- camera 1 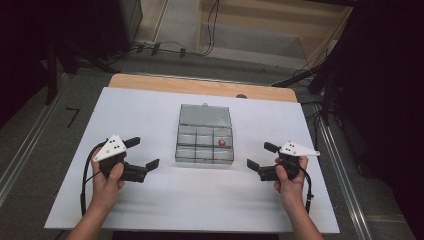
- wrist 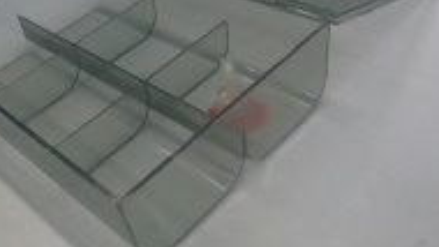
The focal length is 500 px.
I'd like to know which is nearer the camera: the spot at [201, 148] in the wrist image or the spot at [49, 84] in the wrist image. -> the spot at [201, 148] in the wrist image
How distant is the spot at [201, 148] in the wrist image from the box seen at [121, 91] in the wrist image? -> about 9.3 cm
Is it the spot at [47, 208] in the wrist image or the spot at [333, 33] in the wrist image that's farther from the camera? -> the spot at [333, 33] in the wrist image
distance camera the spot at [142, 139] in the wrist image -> about 24.4 cm
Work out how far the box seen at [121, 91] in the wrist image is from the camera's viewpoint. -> about 26.1 cm
